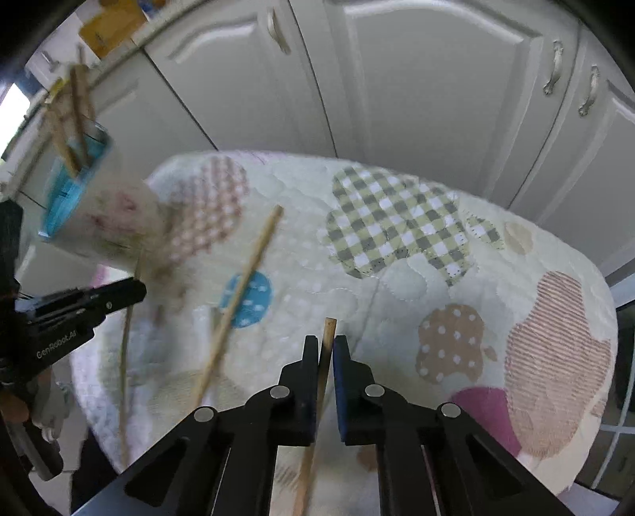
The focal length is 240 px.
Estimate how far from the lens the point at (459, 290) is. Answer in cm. 13.5 cm from the camera.
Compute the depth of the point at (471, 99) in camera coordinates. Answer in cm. The depth is 25.7 cm.
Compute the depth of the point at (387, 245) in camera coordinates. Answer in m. Approximately 0.155 m.
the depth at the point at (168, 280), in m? It's about 0.195 m away.
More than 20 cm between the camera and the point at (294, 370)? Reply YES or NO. NO.
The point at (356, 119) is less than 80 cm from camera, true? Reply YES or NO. YES.
